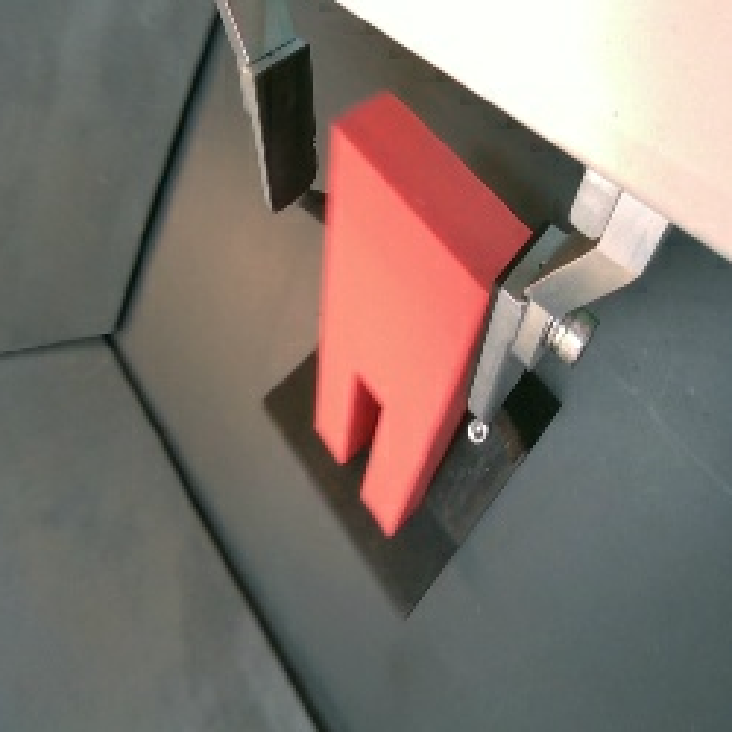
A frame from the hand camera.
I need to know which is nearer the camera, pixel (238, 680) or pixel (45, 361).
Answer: Pixel (238, 680) is nearer the lens.
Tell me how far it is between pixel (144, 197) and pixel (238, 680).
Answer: 0.276 m or so.
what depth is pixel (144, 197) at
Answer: Depth: 0.348 m.
